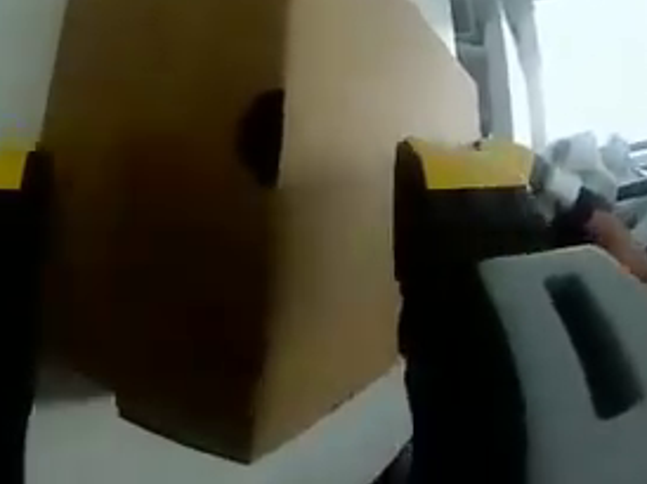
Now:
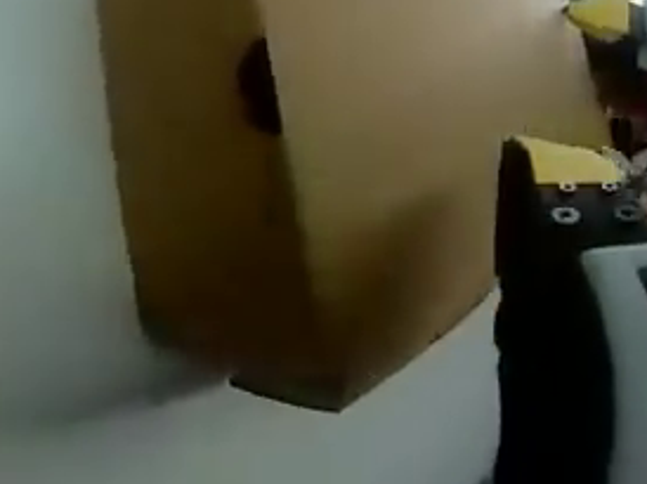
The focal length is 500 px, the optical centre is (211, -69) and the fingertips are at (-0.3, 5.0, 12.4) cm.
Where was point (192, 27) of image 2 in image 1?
[199, 51]
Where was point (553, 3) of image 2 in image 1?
[468, 134]
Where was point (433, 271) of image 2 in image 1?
[344, 342]
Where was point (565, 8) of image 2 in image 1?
[477, 142]
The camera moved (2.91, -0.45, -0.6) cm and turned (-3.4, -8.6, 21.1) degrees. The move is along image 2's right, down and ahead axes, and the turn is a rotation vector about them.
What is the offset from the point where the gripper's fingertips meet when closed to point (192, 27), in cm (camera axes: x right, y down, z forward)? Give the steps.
Match in image 1: (199, 51)
Lens distortion: small
With the camera's turn undone = (199, 51) rotated by (3.4, 8.6, -21.1) degrees = (311, 5)
Parallax in x = 311 - 192 = 119 px
Pixels from centre = 311 - 211 = 100 px
Depth = (focal length * move right - pixels from centre * move ahead) / parallax = (500 * 2.91 - 100 * (-0.6)) / 119 = (1455 - (-60)) / 119 = 1515 / 119 = 12.7 cm
Right of the camera = (x - centre x) * depth / focal length = (192 - 211) * 12.7 / 500 = -0.5 cm
Down from the camera = (y - centre y) * depth / focal length = (27 - (-69)) * 12.7 / 500 = 2.4 cm
Offset = (right, down, depth) - fingertips = (-0.5, 2.4, 12.7) - (-0.3, 5.0, 12.4) = (-0.2, -2.6, 0.3) cm
Would the fingertips close on that exact spot? no
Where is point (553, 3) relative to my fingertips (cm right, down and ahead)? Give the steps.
Match in image 1: (468, 134)
Lens distortion: large, but it has little effect on this depth
With the camera's turn undone = (468, 134) rotated by (3.4, 8.6, -21.1) degrees = (623, -9)
Parallax in x = 623 - 553 = 70 px
Pixels from centre = 623 - 211 = 412 px
Depth = (focal length * move right - pixels from centre * move ahead) / parallax = (500 * 2.91 - 412 * (-0.6)) / 70 = (1455 - (-247.2)) / 70 = 1702.2 / 70 = 24.3 cm
Right of the camera ≈ 20.2 cm
Down from the camera ≈ 4.3 cm
Offset = (right, down, depth) - fingertips = (20.2, 4.3, 24.3) - (-0.3, 5.0, 12.4) = (20.5, -0.7, 11.9) cm
Would the fingertips close on that exact spot? no
